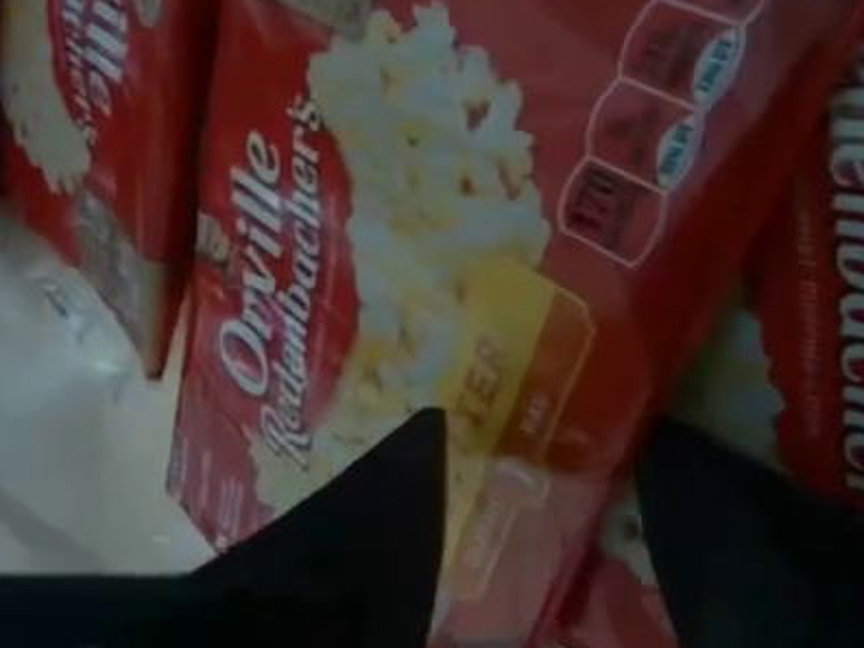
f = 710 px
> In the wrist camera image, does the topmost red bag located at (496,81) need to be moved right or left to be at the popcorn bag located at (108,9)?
left
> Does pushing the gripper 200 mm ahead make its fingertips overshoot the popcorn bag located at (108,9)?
yes
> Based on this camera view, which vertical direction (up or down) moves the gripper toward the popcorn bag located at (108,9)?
up
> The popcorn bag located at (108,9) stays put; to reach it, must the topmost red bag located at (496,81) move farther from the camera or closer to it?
farther
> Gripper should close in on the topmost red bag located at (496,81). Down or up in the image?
up
